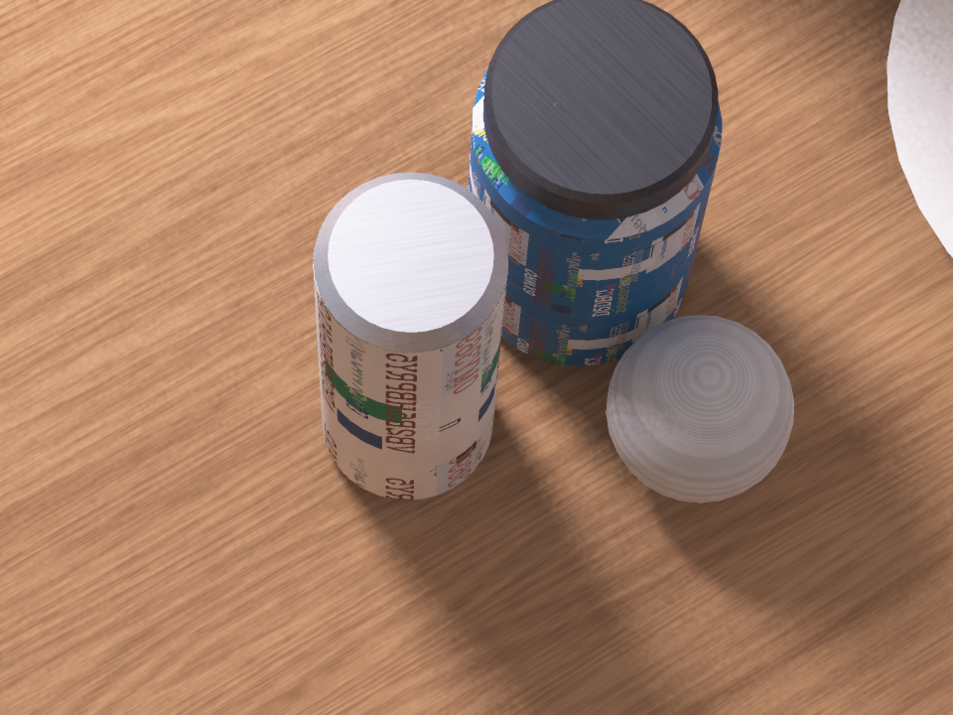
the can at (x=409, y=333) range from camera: 82.0 centimeters
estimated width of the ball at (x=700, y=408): 5.6 centimeters
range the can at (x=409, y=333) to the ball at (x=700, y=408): 11.7 centimeters
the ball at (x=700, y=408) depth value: 89.9 centimeters
